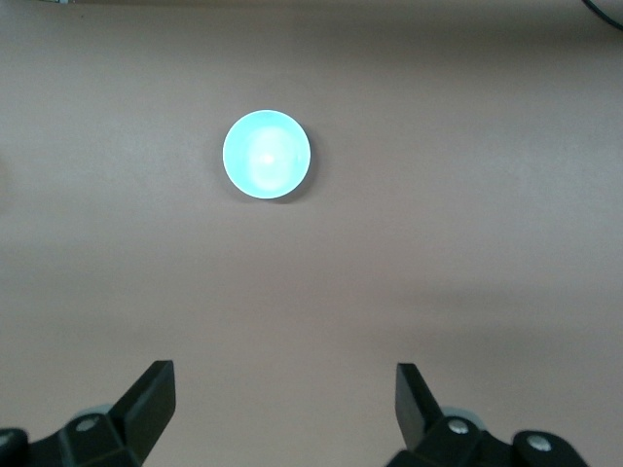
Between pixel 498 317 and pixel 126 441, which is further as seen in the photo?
pixel 498 317

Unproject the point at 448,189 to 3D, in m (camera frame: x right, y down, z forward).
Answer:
(0.198, -0.068, 0.554)

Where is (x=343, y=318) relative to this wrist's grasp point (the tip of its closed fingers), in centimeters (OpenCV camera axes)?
(5.5, 6.7, 40.7)

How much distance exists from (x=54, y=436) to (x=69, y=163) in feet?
1.888

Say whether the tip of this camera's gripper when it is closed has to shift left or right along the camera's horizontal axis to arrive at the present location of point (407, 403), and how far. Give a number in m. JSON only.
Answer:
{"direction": "right", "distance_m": 0.043}

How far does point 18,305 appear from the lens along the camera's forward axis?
58.4cm

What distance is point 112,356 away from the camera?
585mm

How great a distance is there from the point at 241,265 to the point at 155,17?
0.386 m

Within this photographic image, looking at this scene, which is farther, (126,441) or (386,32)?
(386,32)

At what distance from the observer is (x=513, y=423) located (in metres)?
0.574

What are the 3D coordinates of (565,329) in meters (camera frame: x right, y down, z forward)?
(0.379, 0.142, 0.563)

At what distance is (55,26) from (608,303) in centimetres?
92.1

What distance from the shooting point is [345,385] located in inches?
22.77

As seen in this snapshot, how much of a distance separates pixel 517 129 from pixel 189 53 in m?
0.493

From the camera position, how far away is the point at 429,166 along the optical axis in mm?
553

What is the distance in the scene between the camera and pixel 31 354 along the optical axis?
589 millimetres

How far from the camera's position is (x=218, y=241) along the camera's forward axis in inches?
22.40

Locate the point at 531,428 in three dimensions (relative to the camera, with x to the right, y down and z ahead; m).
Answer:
(0.336, 0.298, 0.574)

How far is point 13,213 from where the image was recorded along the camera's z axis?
1.885 feet

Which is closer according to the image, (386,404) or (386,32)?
(386,32)

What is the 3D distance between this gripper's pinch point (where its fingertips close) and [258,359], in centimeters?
44.2

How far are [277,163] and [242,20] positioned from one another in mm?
215

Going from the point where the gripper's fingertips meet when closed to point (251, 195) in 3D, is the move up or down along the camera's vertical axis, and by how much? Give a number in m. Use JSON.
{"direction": "up", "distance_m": 0.117}

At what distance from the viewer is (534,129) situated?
1.786 feet

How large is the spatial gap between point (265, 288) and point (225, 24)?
1.291ft
